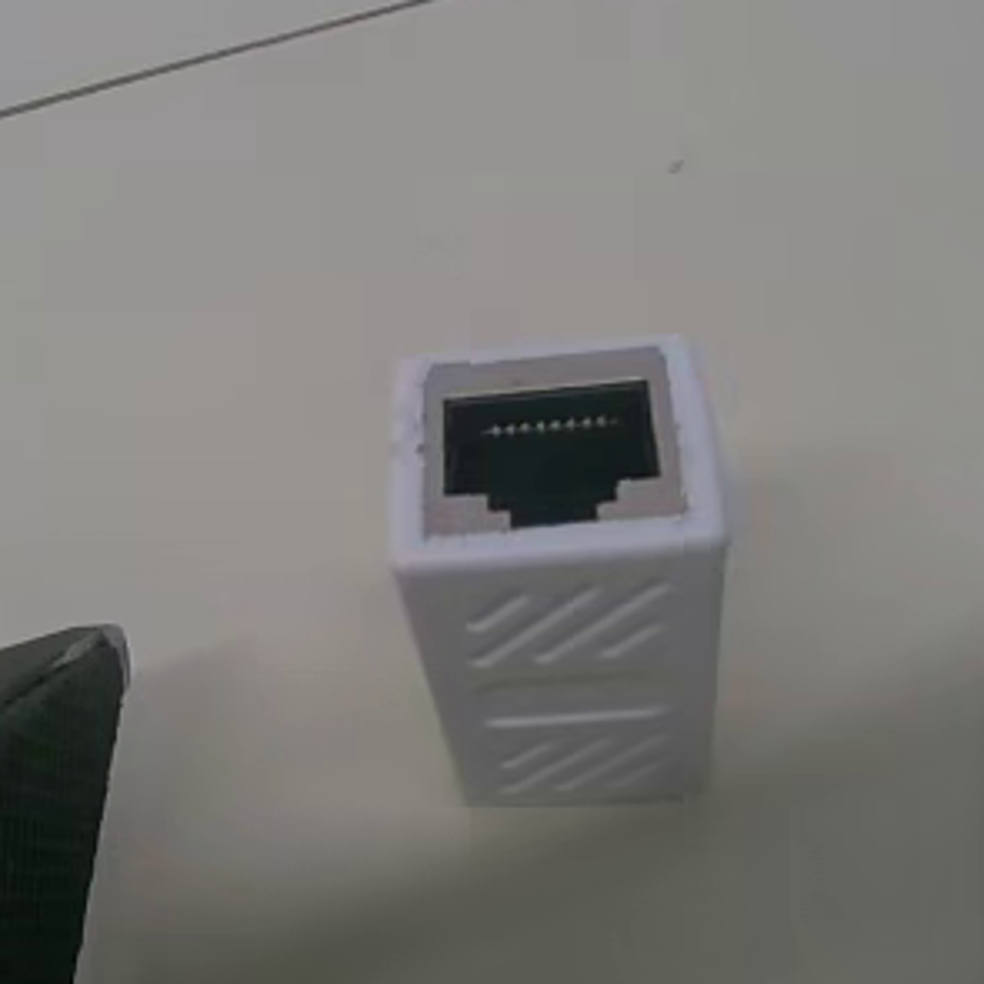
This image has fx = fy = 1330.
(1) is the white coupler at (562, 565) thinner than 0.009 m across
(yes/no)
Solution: No
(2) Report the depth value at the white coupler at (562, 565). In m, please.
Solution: 0.084 m
